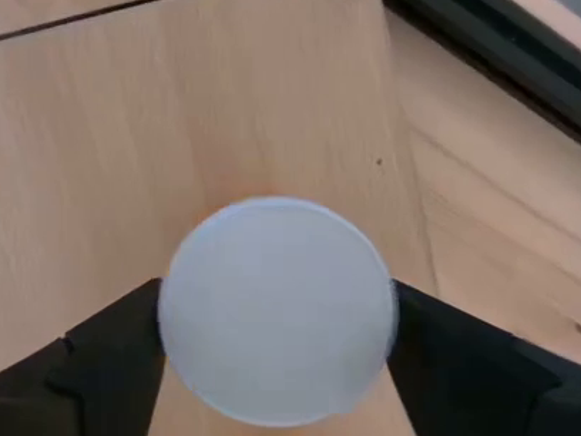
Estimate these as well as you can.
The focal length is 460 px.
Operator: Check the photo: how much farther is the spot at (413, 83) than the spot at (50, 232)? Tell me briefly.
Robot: Roughly 0.058 m farther from the camera.
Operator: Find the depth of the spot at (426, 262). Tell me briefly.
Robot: About 0.165 m.
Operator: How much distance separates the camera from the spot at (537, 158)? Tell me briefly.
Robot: 0.214 m.
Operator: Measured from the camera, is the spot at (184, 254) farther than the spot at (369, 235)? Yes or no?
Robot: no
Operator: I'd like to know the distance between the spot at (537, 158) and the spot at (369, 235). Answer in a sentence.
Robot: That's roughly 0.101 m.
